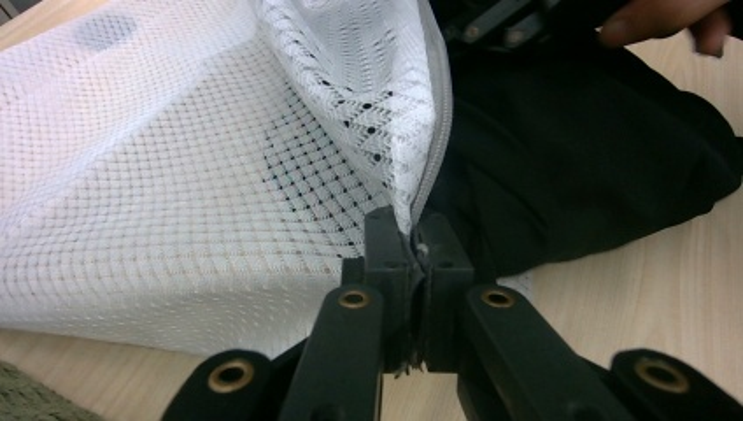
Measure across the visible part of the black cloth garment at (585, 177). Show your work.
True size ≈ 11.5 cm
Edges: (553, 49), (604, 250)
Apparent size = √((604 − 553)² + (250 − 49)²) = 207 px
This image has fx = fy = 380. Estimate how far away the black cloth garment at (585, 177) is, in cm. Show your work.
Depth = focal length × true size ÷ apparent size = 380 × 11.5 ÷ 207 = 21.1 cm
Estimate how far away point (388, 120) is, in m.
0.120
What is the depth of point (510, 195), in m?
0.189
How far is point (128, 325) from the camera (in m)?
0.184
